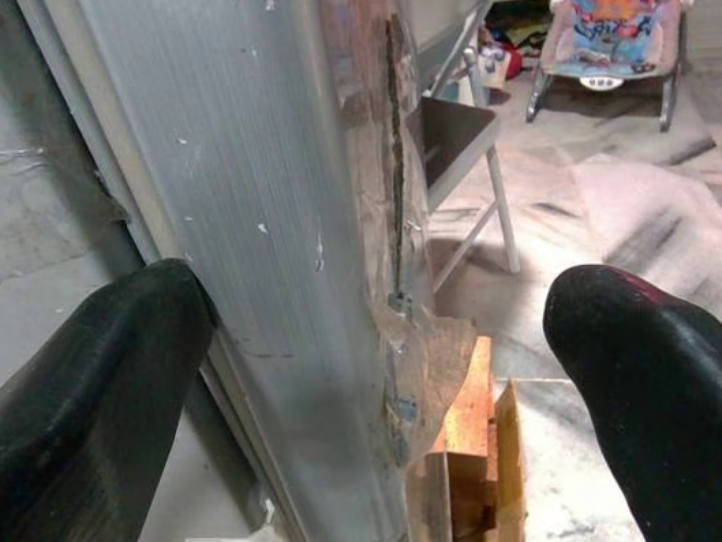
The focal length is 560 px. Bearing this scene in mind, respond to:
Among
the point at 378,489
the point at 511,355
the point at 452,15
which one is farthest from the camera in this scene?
the point at 511,355

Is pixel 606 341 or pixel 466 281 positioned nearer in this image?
pixel 606 341

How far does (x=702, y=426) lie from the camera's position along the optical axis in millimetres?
65

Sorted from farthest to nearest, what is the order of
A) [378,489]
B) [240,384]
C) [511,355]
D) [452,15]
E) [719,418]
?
[511,355], [452,15], [378,489], [240,384], [719,418]

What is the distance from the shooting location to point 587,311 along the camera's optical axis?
0.298ft

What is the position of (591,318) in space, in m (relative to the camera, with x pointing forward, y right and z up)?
(0.089, 0.037, -0.008)

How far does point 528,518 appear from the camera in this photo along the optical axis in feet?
2.689

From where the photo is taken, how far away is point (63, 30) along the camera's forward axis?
70mm

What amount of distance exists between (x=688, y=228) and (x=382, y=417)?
1293 millimetres

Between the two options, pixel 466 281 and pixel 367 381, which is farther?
pixel 466 281

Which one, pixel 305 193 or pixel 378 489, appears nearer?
pixel 305 193

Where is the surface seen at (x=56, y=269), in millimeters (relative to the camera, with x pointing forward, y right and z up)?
(94, -52, 0)

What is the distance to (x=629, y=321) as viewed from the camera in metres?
0.080

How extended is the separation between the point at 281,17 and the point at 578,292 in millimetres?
65

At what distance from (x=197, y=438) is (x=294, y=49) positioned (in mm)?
92

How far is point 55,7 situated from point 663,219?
1369mm

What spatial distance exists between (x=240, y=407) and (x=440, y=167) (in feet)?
2.551

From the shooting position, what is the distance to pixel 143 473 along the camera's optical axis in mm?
78

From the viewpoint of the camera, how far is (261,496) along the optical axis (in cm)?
14.1

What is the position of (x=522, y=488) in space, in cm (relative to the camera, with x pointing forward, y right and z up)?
(78.9, 22.7, -30.6)

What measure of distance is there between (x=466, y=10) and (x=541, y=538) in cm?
79.4

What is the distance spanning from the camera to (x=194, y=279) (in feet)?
0.306

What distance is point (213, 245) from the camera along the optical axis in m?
0.086
